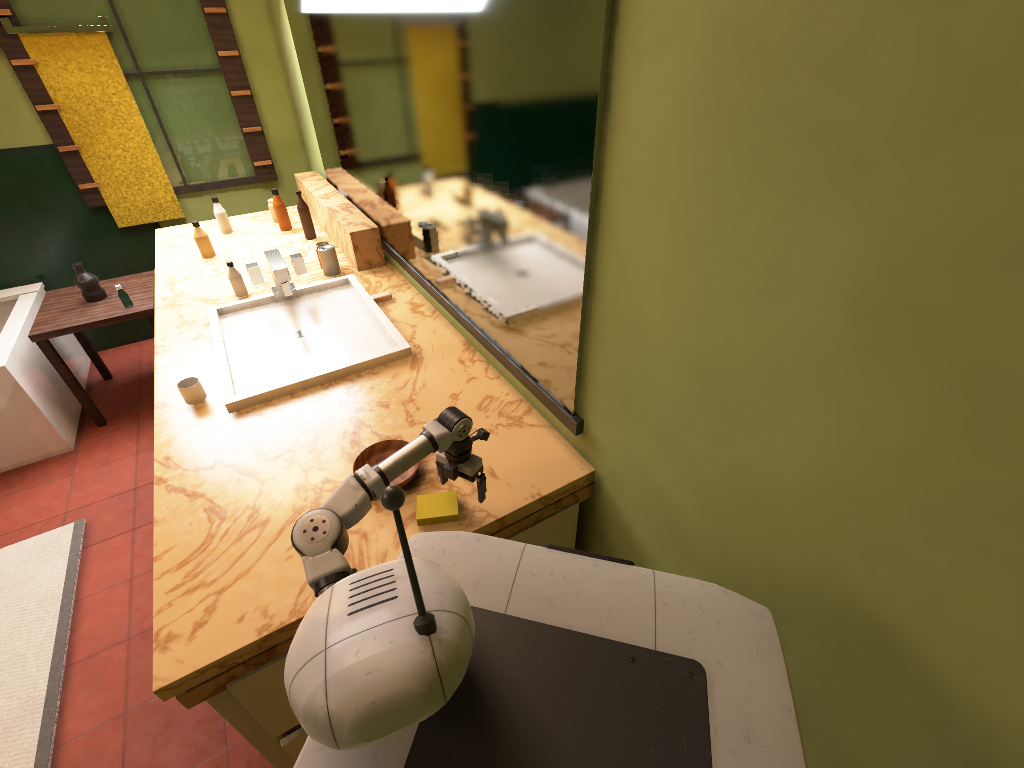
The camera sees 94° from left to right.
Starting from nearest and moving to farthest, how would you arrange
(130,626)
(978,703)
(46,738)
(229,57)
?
(978,703), (46,738), (130,626), (229,57)

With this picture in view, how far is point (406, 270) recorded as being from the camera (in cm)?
228.1

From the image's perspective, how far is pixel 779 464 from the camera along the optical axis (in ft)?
2.698

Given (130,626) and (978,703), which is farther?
(130,626)

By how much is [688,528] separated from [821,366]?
537 millimetres

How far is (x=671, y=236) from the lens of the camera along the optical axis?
0.864 meters

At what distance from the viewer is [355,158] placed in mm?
2451

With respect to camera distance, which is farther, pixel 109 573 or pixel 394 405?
pixel 109 573

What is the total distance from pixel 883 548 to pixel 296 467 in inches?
54.44

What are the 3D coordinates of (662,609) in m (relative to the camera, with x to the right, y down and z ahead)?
(0.187, 0.281, 0.593)

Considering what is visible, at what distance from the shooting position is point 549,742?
481 mm

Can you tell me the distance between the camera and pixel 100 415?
288.8 centimetres

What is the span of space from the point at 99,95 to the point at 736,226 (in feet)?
12.686

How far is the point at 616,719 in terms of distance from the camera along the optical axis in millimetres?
496

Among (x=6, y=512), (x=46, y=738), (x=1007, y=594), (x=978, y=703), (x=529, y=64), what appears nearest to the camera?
(x=1007, y=594)

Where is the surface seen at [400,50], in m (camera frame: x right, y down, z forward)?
(-0.365, -1.091, 1.560)

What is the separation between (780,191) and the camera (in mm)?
670

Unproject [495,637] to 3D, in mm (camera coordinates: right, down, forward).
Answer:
(-20, 300, 564)

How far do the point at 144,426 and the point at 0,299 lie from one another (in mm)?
1244

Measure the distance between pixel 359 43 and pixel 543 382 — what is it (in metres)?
1.551

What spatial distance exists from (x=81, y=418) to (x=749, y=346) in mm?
3792

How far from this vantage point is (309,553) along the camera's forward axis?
859 millimetres

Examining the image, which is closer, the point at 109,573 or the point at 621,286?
the point at 621,286
